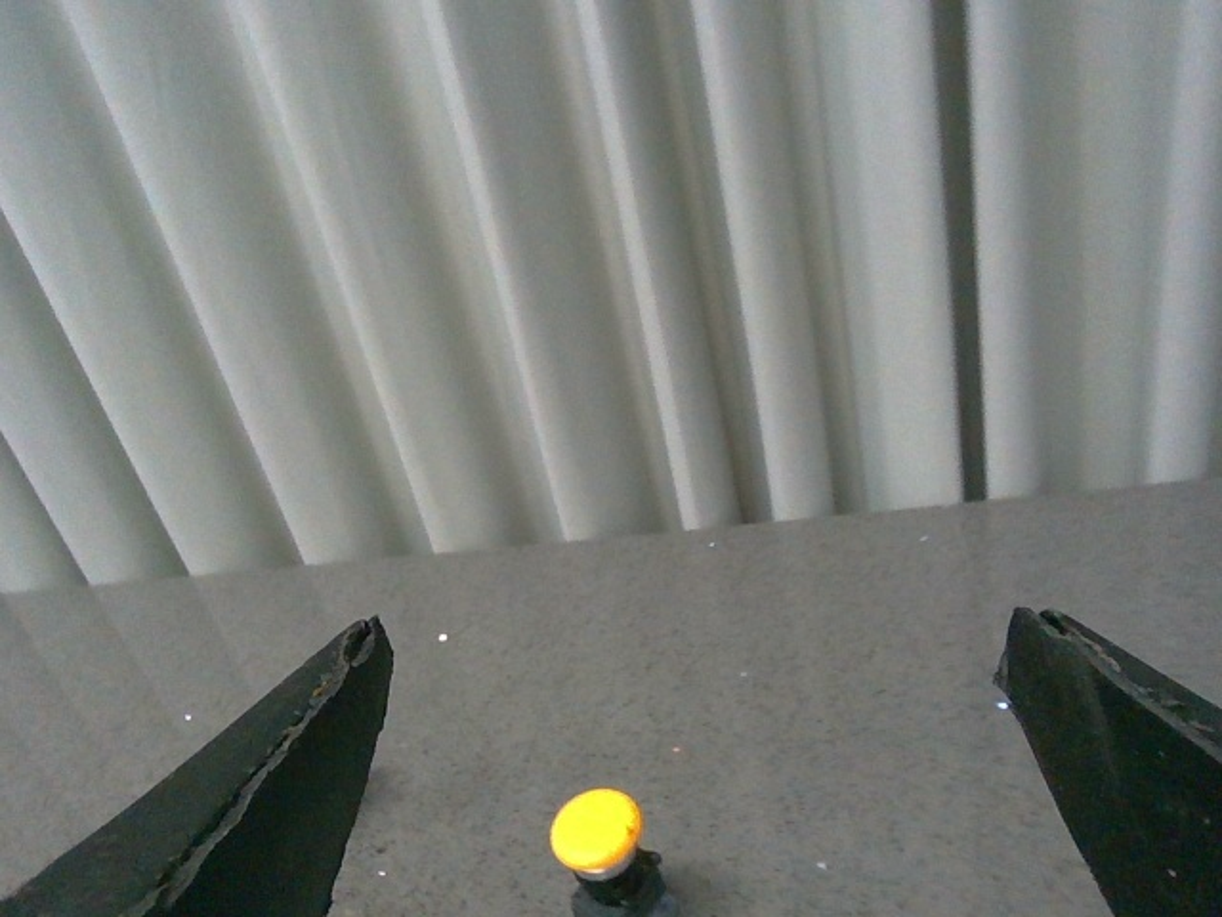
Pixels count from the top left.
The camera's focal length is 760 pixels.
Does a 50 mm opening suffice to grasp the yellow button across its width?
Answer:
Yes
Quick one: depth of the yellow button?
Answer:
307 mm
